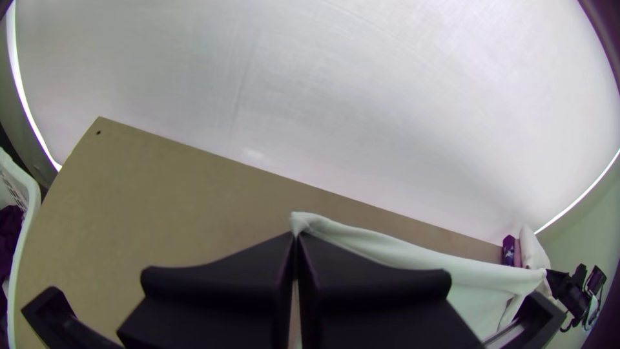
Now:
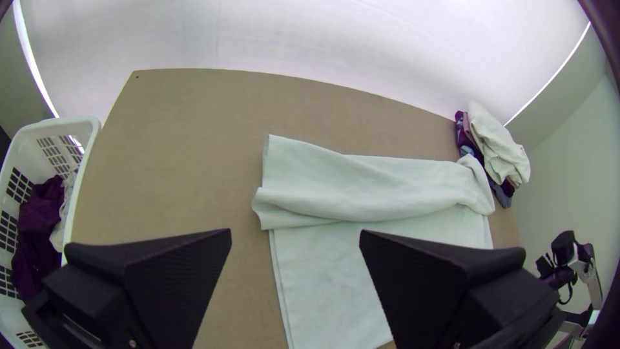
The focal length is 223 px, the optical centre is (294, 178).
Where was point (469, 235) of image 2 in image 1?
out of view
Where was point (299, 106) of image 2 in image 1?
hidden
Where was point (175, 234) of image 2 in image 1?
out of view
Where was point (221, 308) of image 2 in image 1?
out of view
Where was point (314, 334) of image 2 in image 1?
out of view
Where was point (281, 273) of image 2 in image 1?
out of view
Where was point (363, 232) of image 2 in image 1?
on the gripper
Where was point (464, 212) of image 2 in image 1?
out of view
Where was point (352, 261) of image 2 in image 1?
out of view
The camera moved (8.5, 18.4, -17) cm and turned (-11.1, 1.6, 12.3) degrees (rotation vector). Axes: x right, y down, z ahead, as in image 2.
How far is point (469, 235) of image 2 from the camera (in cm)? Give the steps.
In image 1: out of view, so can't triangulate
Estimated depth ≈ 38.3 cm
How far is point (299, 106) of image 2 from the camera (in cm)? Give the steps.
In image 1: hidden, so can't triangulate
Estimated depth ≈ 42.5 cm
